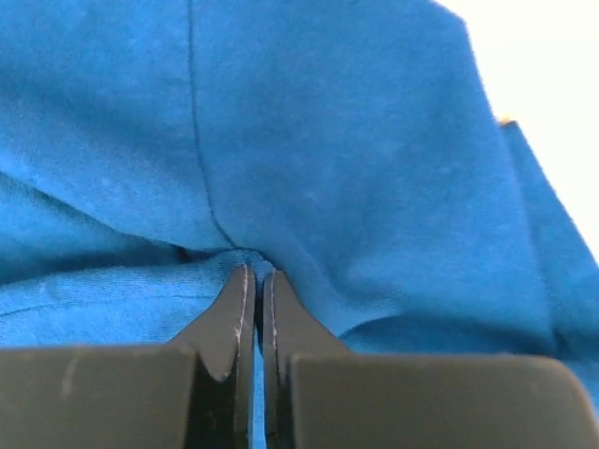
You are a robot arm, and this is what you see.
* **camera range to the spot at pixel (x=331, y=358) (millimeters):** 35
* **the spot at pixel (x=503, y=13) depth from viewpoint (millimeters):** 146
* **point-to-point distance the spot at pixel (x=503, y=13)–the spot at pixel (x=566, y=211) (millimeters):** 67
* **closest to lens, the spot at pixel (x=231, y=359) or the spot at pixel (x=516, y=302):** spot at pixel (x=231, y=359)
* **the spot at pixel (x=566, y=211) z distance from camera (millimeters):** 162
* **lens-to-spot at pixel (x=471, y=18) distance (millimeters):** 146
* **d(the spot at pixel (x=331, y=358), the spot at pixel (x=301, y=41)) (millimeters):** 132
